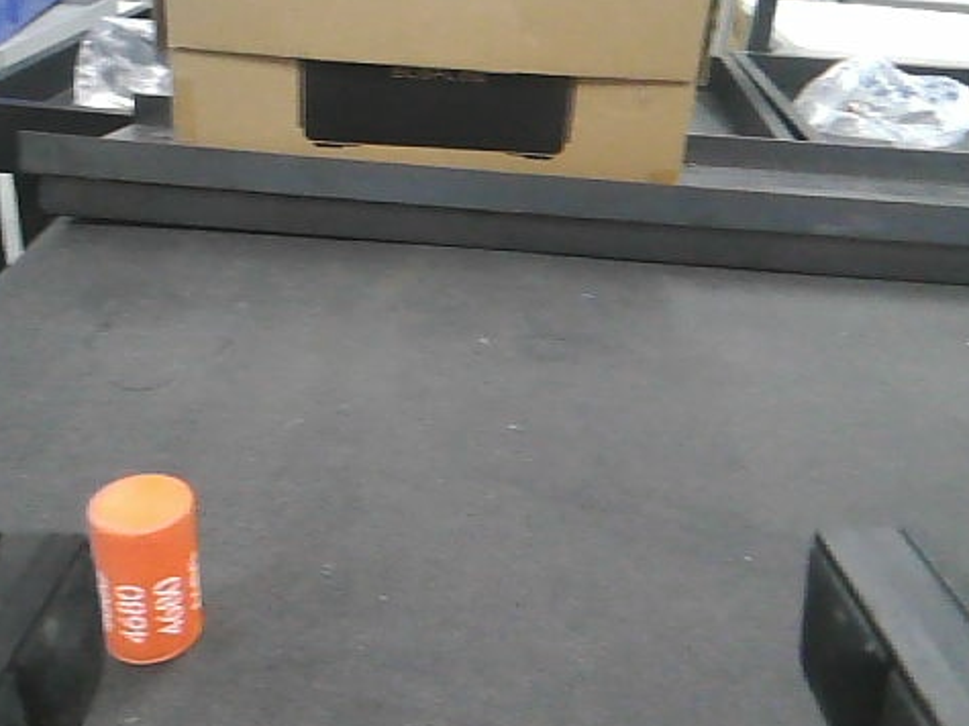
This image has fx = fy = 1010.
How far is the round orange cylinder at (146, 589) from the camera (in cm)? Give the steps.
Actual span ~ 9.0 cm
Endpoints: (140, 476), (151, 663)
Span in the image = sqrt((151 - 140)**2 + (663 - 476)**2) = 187 px
Depth = focal length * actual span / span in the image = 1010 * 9.0 / 187 = 48.6 cm
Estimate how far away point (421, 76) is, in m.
0.894
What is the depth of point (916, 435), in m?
0.712
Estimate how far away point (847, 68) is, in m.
1.701
